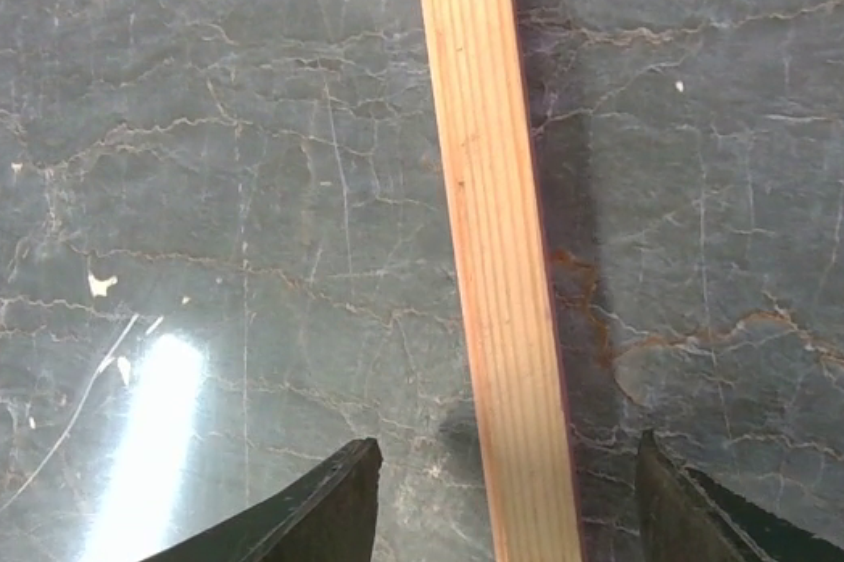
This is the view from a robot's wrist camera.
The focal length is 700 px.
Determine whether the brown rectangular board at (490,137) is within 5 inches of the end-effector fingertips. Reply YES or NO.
YES
